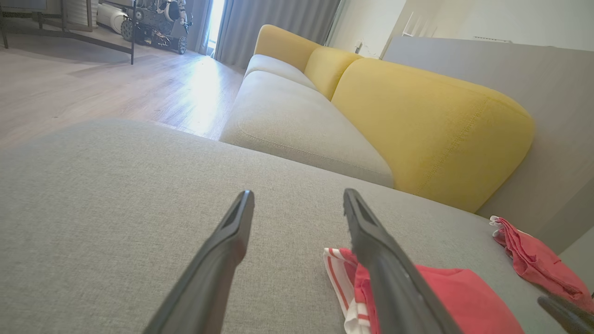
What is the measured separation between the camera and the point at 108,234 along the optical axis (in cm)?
19.8

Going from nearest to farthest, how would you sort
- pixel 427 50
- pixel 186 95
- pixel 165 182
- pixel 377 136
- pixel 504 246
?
pixel 165 182
pixel 504 246
pixel 377 136
pixel 427 50
pixel 186 95

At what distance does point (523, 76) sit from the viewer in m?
0.77

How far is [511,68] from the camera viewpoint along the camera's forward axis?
0.81 m

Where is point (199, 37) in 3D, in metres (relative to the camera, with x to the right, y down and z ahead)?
(-1.369, -1.960, 3.125)

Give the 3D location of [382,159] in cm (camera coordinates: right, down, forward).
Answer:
(30.8, -6.5, 81.6)

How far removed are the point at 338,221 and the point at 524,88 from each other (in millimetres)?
937

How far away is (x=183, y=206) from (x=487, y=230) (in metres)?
0.62

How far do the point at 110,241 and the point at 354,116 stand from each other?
119.8cm

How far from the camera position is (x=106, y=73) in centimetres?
144.2

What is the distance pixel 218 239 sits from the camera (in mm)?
77

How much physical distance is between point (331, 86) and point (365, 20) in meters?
1.05

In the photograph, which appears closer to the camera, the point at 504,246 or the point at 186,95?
the point at 504,246

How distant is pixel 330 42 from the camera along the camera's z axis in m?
3.09

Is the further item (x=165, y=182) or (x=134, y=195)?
(x=165, y=182)

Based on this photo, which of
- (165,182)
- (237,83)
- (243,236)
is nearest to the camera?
(243,236)

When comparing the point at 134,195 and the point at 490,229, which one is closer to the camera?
the point at 134,195

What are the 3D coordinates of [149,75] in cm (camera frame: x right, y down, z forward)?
(-114.3, -79.0, 171.8)

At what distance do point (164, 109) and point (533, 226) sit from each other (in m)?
1.73

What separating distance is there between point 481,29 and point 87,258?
1.90 m

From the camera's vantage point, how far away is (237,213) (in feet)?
0.30

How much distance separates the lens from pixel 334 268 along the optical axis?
23.5 cm

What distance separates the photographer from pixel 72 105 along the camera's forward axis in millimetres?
1014
